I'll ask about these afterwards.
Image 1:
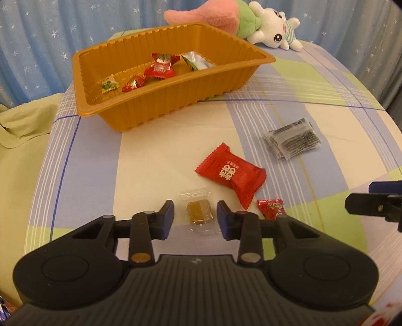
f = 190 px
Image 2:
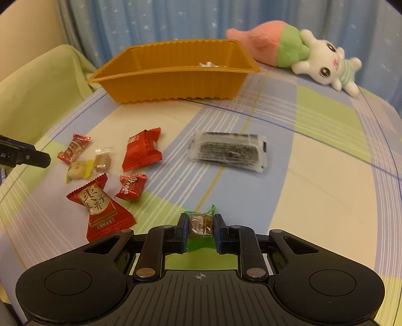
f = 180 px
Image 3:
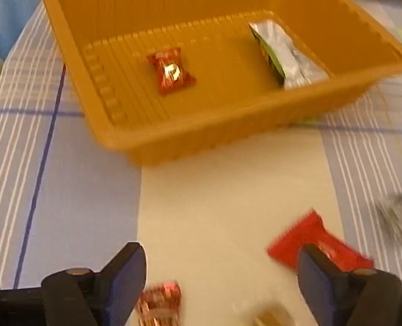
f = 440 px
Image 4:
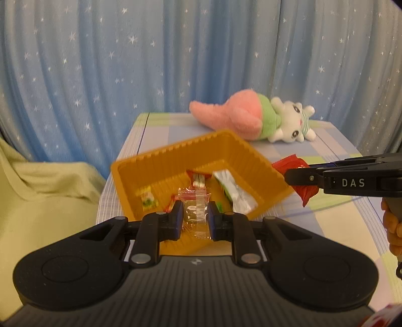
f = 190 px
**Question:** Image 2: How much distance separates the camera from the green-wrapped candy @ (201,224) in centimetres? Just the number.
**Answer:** 12.7

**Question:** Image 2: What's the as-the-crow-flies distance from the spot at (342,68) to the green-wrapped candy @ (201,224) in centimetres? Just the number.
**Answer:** 49.1

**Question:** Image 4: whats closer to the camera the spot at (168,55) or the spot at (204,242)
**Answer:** spot at (204,242)

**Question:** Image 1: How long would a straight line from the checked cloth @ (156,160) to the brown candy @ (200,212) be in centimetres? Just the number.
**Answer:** 8.0

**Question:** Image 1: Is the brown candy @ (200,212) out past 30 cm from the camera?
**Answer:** No

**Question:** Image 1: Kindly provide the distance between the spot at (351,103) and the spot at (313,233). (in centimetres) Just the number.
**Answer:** 43.3

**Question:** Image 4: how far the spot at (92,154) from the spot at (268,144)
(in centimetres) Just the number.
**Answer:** 72.9

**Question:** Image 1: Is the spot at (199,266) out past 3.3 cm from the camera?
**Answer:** Yes

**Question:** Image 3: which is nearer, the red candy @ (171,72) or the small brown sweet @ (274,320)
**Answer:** small brown sweet

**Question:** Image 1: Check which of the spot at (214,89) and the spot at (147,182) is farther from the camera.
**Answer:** spot at (214,89)

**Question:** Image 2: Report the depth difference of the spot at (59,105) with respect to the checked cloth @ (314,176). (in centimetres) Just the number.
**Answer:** 68.4

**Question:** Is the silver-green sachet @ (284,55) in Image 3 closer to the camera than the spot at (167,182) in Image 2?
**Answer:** No

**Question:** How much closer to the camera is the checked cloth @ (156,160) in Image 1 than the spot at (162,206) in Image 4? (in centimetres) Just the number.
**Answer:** 12.9

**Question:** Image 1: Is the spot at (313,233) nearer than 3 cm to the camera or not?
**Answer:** No

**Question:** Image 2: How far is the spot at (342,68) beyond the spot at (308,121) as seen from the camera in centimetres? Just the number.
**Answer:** 4.3

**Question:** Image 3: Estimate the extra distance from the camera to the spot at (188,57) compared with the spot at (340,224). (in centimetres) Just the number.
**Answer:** 9.3

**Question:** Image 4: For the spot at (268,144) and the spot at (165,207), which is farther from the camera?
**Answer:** spot at (268,144)

